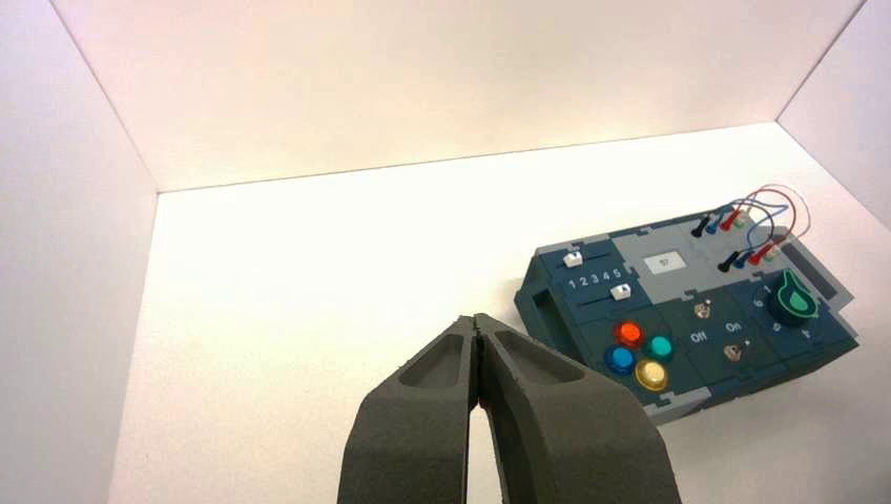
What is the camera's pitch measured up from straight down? roughly 37°
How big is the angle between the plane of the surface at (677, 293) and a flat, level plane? roughly 1°
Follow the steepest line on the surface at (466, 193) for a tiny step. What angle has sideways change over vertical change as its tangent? roughly 90°
